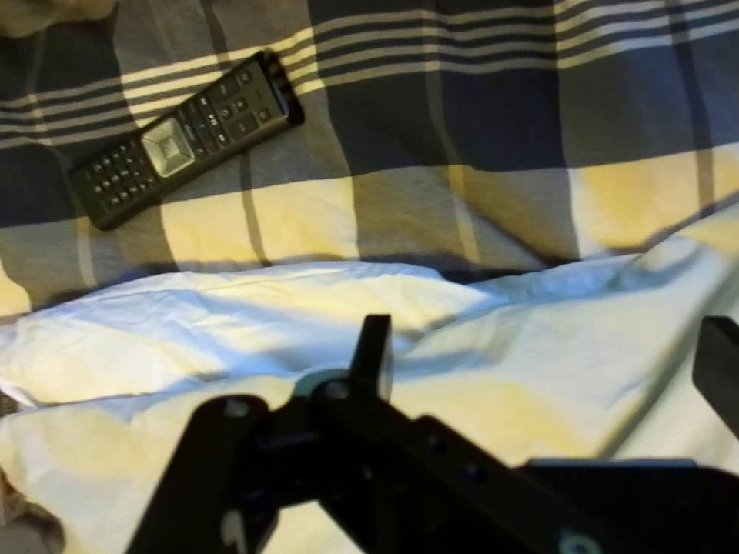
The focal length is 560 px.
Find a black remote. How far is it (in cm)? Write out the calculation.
Position in the image: (188, 141)
Opposite edges: (168, 111), (202, 173)
Apparent size = √((202 − 168)² + (173 − 111)²) = 71 px
Physical size ≈ 4.7 cm
Distance from the camera = focal length × physical size / apparent size = 560 × 4.7 / 71 = 37.1 cm
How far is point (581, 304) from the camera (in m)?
0.317
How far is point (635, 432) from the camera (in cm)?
28.9
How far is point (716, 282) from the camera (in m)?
0.315
